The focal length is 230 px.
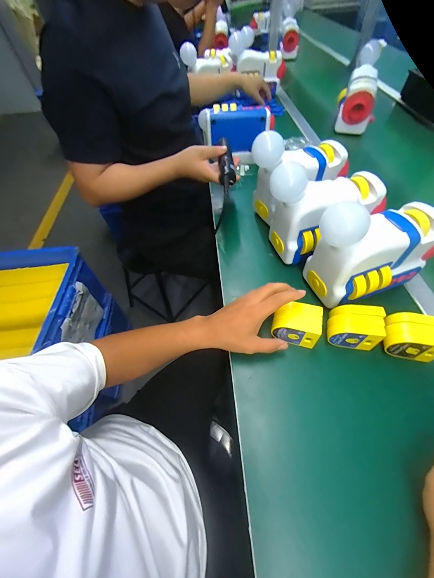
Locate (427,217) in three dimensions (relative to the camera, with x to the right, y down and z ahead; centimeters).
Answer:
(32.4, -11.1, 36.2)

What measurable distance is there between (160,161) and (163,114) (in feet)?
0.680

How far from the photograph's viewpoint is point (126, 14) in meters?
0.492

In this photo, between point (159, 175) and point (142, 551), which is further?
point (159, 175)

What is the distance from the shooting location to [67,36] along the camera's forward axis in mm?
466

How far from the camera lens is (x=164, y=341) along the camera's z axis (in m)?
0.394

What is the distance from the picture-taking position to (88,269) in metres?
0.869

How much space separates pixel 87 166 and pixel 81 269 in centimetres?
40.1

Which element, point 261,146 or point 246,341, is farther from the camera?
point 261,146

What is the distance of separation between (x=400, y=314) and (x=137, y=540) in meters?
0.465

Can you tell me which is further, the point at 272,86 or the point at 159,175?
the point at 272,86

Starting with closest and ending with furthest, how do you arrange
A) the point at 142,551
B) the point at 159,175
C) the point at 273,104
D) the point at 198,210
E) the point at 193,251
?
the point at 142,551 < the point at 159,175 < the point at 198,210 < the point at 193,251 < the point at 273,104

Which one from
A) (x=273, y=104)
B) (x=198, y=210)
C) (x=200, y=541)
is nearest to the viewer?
(x=200, y=541)

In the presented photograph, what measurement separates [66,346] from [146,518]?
0.258 metres

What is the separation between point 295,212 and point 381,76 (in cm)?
108.9

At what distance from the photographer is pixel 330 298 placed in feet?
1.322

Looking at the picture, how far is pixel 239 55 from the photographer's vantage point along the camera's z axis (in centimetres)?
95.9

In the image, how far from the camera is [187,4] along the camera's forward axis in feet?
4.248

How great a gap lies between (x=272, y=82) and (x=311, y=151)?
0.745 meters

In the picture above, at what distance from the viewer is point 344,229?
1.011 feet

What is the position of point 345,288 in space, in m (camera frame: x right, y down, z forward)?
(0.209, -0.001, 0.380)

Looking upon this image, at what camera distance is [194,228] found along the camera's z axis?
0.746m

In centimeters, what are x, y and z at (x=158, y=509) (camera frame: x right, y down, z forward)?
(-7.9, 29.4, 31.4)
